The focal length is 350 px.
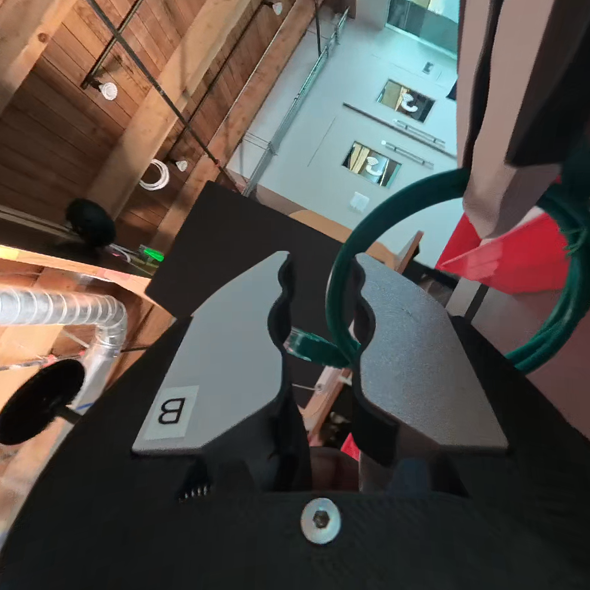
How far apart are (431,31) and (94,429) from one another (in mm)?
6349

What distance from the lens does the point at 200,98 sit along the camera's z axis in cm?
392.6

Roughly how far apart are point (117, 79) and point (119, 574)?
373.4cm

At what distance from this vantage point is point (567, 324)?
137mm

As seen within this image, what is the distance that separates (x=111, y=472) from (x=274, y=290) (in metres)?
0.058

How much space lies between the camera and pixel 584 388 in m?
0.242

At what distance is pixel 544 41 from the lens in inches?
2.56

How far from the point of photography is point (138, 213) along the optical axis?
4043 mm

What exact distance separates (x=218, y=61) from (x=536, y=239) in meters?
4.597

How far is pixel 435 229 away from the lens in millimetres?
4739

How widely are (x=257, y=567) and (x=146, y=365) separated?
0.051 meters

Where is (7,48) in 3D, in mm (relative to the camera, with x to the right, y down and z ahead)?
(-1613, -1400, 2059)

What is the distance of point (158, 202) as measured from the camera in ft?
14.007

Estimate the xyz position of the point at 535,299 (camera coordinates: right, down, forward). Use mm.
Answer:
(274, 5, 371)

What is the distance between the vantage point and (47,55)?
2434mm

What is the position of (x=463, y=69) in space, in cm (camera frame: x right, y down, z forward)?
(6.0, -8.0, 11.5)

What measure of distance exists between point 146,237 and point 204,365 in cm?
473.2

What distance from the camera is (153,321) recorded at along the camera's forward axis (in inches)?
194.45
